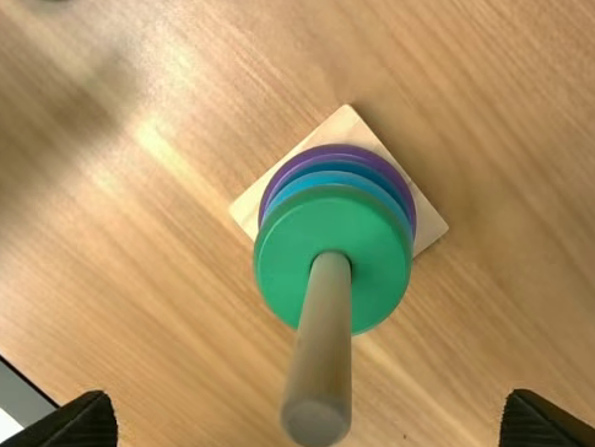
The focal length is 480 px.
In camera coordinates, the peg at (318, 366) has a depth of 3.8 inches.
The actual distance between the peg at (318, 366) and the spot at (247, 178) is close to 7.2 inches.
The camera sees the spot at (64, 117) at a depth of 10.6 inches.
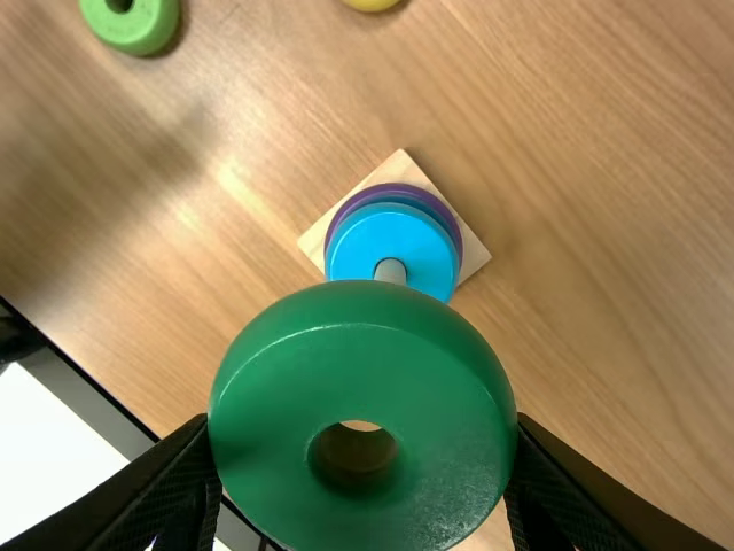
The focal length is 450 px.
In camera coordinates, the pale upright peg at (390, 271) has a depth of 7.6 inches.
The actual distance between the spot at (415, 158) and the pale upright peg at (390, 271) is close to 4.1 inches.
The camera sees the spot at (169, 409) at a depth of 12.8 inches.
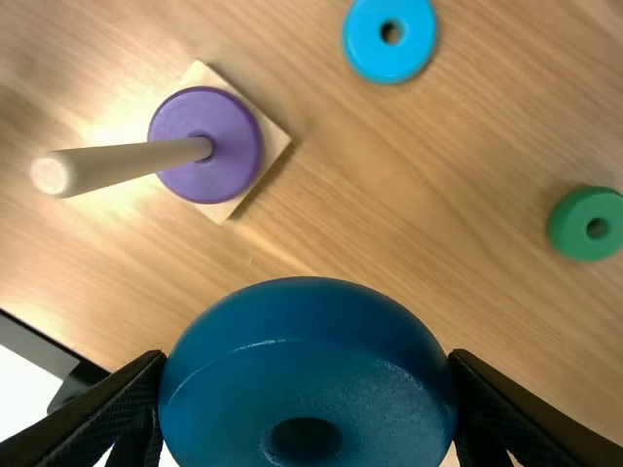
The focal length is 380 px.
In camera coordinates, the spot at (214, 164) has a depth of 9.8 inches.
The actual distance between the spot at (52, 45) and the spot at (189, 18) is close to 4.0 inches.
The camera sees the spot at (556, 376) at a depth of 13.3 inches.
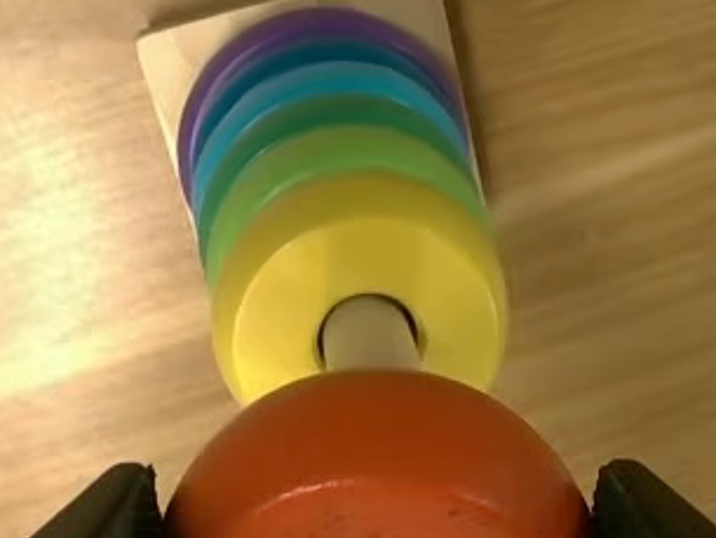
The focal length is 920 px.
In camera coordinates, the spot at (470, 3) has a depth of 10.4 inches.
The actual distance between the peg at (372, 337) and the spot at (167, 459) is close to 7.6 inches.
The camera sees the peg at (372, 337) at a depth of 5.4 inches.
